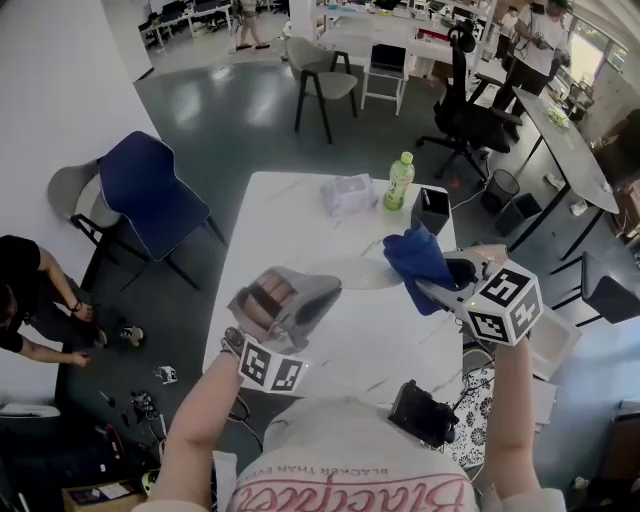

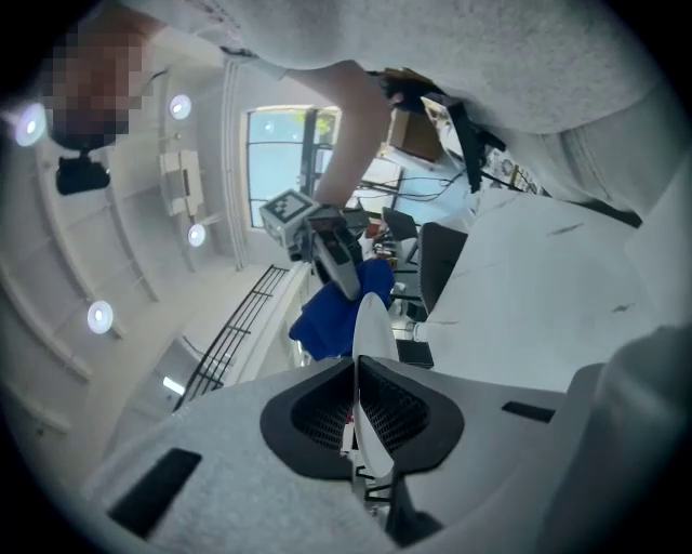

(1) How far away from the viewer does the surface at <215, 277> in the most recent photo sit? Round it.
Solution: Approximately 448 centimetres.
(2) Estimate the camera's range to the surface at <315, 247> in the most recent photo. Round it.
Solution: Approximately 22 centimetres.
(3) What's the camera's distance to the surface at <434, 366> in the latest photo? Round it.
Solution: Approximately 43 centimetres.
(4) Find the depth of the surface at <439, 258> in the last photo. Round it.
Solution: Approximately 53 centimetres.
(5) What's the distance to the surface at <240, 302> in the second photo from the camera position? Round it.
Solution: Approximately 420 centimetres.
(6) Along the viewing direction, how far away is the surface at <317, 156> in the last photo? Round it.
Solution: Approximately 366 centimetres.
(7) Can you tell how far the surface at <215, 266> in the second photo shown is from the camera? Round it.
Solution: Approximately 475 centimetres.
